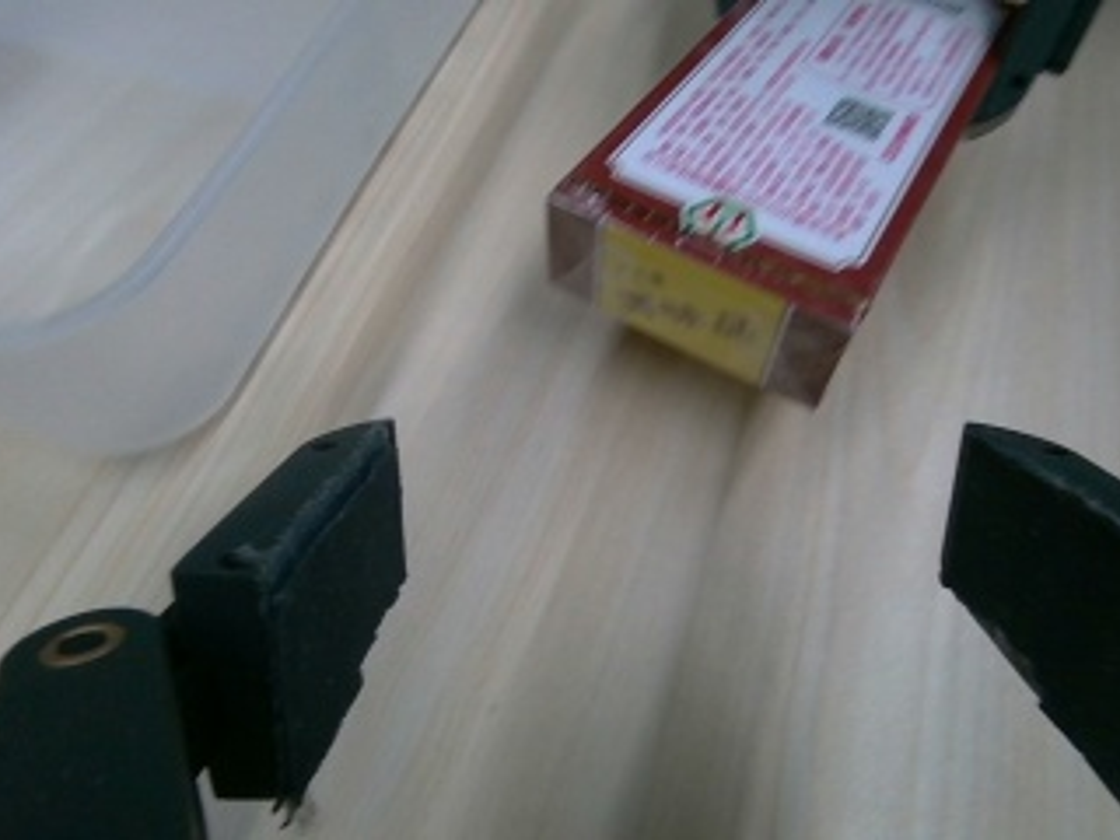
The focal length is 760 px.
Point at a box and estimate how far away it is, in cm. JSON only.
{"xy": [729, 218], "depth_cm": 13.4}
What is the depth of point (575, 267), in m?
0.149
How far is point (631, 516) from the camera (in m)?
0.156
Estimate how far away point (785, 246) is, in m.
0.131
